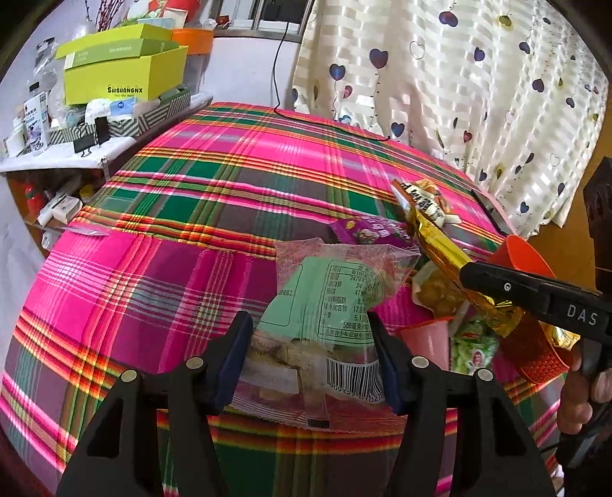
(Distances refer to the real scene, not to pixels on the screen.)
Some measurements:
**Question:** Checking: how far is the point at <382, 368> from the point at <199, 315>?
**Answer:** 11.6 centimetres.

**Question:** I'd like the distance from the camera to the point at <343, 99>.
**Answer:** 54.2 centimetres.

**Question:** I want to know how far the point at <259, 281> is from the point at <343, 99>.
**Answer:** 60.7 centimetres.

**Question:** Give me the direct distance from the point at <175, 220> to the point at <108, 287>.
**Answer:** 8.6 centimetres.

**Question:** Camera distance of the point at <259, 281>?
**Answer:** 16.9 centimetres.

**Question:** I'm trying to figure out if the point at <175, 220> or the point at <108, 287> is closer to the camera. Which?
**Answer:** The point at <108, 287>.

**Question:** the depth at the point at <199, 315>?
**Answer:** 14.0 centimetres.

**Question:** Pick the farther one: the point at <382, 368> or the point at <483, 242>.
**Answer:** The point at <483, 242>.

